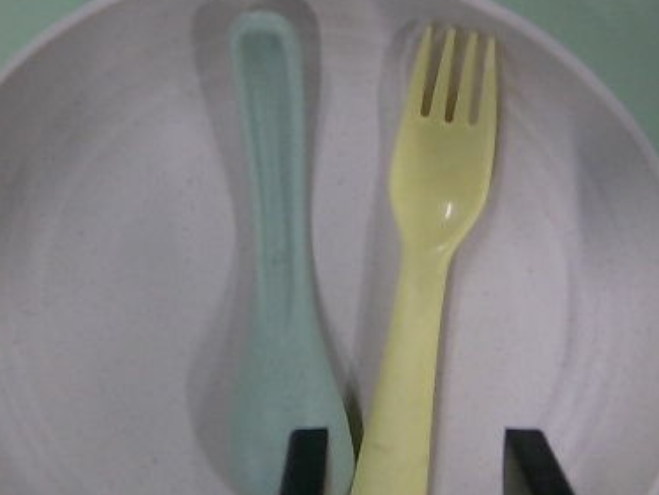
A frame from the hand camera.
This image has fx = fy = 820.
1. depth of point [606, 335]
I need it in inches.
8.9 in
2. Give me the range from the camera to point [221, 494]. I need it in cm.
24.5 cm
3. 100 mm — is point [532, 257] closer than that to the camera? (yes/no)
no
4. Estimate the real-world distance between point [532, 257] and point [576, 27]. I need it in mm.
61 mm
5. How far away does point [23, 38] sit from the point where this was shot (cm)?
20.6 cm
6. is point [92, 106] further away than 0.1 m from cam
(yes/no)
yes
